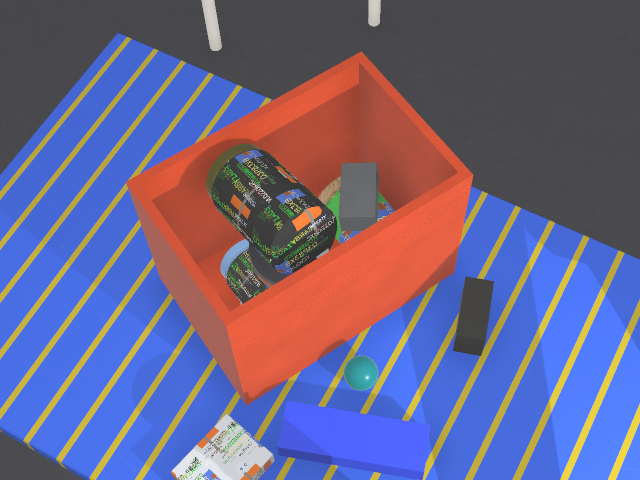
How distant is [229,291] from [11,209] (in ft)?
1.020

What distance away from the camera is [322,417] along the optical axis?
3.670 feet

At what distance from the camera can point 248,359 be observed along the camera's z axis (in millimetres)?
1062

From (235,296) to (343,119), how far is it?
0.819 ft

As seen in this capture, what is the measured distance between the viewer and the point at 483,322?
1.154 meters

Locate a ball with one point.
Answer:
(360, 373)

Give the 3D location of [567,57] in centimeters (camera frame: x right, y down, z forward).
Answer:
(57.3, -42.2, 234.2)

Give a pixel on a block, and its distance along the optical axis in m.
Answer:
[354,440], 1.105 m

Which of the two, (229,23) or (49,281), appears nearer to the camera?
(49,281)

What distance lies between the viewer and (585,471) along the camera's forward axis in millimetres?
1113

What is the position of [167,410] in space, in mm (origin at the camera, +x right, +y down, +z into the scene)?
(-175, 195, 1160)

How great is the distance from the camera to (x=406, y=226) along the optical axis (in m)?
1.044

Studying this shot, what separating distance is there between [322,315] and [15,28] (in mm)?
1634

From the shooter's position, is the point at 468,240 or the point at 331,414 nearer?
the point at 331,414

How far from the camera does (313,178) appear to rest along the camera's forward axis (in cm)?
125.9

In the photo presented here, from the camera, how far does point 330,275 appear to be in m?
1.023

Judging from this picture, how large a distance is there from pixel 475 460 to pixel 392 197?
13.19 inches

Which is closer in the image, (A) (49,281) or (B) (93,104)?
(A) (49,281)

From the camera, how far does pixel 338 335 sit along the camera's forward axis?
1165mm
